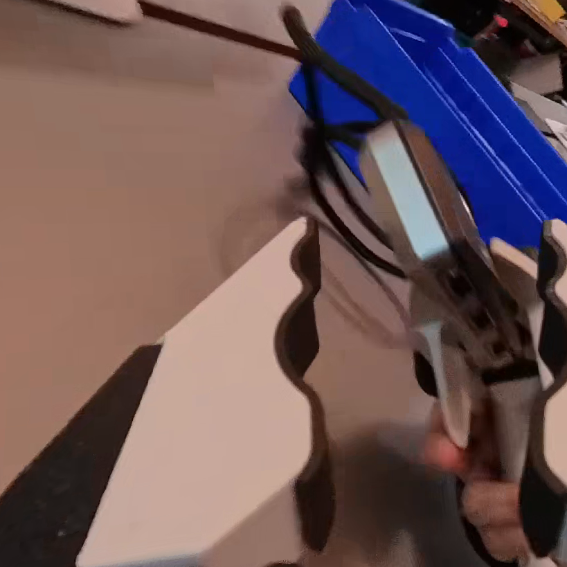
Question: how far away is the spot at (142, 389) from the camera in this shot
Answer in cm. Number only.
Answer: 9.2

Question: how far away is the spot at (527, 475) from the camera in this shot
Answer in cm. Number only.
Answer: 7.0

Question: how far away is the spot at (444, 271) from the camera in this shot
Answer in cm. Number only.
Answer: 14.7

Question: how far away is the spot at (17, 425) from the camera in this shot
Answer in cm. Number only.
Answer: 22.3

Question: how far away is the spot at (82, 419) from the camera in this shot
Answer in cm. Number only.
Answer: 9.0

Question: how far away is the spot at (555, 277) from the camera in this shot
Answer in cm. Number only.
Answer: 10.2

